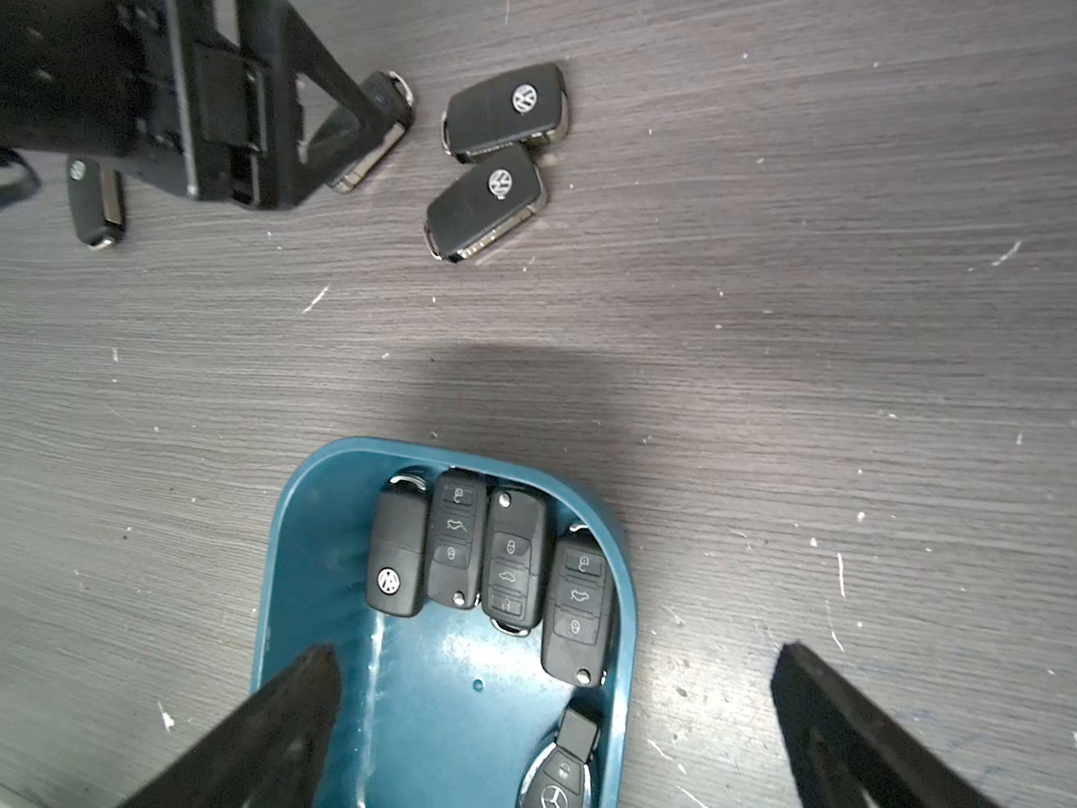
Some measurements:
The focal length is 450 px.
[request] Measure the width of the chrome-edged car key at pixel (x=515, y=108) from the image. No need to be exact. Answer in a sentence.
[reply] Measured across, the chrome-edged car key at pixel (x=515, y=108) comes to 0.03 m.
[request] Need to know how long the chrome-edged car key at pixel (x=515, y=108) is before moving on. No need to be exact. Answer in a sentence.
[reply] The estimate for the length of the chrome-edged car key at pixel (x=515, y=108) is 0.07 m.
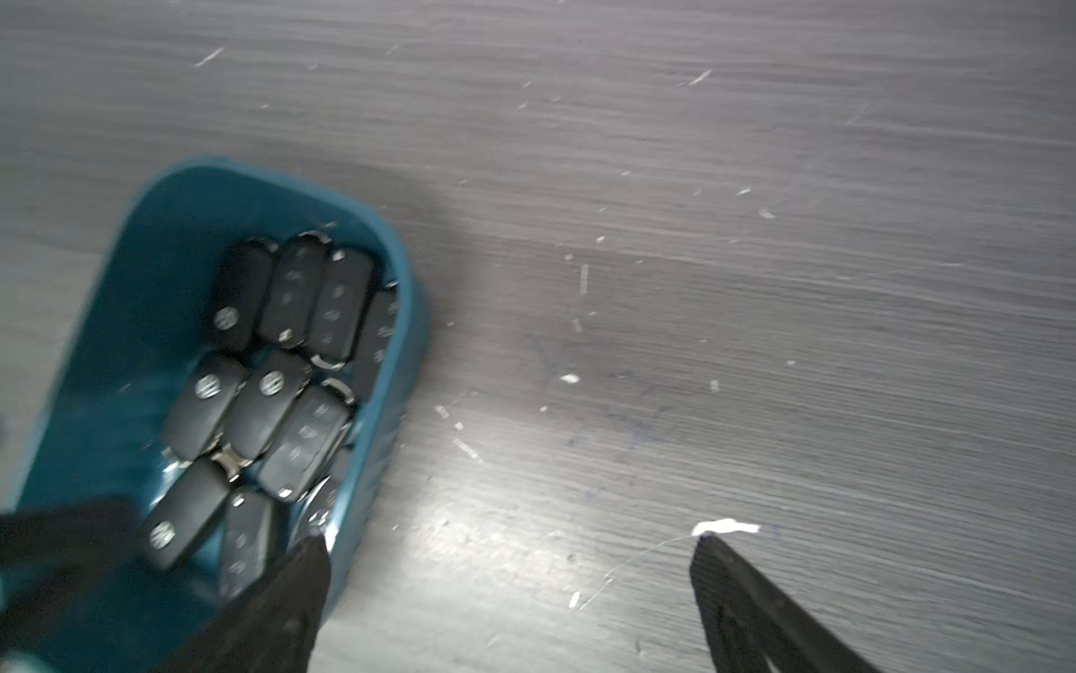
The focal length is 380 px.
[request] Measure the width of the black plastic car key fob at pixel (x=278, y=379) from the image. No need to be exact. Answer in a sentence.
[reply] Measured across, the black plastic car key fob at pixel (x=278, y=379) comes to 0.03 m.
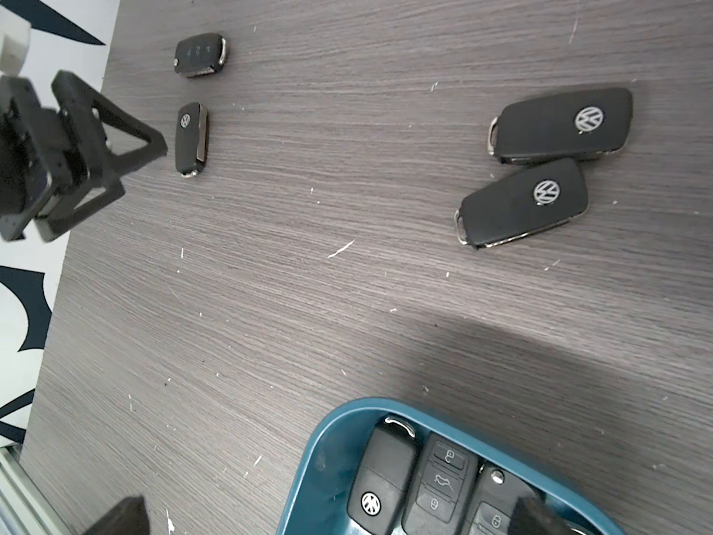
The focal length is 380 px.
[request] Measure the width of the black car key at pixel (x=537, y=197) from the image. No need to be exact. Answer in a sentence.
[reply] Measured across, the black car key at pixel (x=537, y=197) comes to 0.03 m.
